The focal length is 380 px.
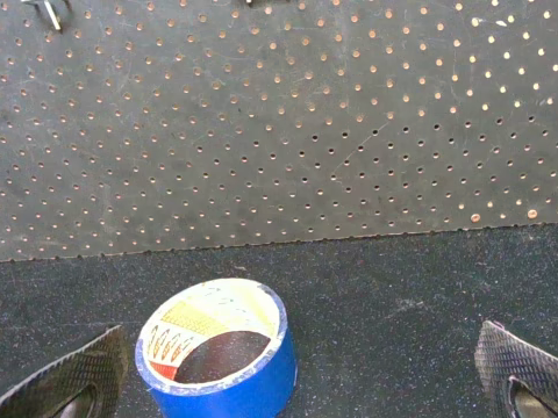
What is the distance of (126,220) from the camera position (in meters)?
0.386

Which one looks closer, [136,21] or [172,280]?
[136,21]

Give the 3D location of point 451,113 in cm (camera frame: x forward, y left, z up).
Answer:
(30.1, -14.1, 7.8)

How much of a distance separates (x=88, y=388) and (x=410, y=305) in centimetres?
24.9

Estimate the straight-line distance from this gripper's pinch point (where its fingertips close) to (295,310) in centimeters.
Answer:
20.6

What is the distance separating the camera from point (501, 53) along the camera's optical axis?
0.277 metres

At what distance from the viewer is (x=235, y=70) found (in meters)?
0.307

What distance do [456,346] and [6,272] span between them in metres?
0.435

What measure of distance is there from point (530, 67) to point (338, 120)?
15.1cm

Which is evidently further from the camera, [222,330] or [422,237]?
[422,237]

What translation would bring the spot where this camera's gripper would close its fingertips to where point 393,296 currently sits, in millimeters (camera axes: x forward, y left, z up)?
(196, -84, -38)

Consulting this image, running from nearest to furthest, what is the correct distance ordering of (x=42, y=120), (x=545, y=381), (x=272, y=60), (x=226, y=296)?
(x=545, y=381) → (x=226, y=296) → (x=272, y=60) → (x=42, y=120)

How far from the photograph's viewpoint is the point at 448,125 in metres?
0.306

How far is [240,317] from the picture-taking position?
0.279 meters

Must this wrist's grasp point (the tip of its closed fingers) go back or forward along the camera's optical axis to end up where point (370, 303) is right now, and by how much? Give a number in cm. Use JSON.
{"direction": "forward", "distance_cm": 19.4}

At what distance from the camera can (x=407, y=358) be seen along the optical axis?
24.8 cm

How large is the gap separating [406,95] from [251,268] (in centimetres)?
20.0

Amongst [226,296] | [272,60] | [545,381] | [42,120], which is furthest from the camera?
[42,120]

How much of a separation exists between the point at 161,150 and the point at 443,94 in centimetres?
24.5

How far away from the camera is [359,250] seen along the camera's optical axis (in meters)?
0.350

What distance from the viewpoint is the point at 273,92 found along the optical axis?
31.2 centimetres

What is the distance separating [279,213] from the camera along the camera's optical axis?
0.362 meters

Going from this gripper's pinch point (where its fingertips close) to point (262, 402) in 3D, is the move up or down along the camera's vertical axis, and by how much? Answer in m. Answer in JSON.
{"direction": "down", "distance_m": 0.079}

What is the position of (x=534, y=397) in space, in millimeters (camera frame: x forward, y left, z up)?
(72, -51, -38)

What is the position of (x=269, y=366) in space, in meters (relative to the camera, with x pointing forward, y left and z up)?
(0.213, 0.005, -0.088)

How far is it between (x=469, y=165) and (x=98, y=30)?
323 mm
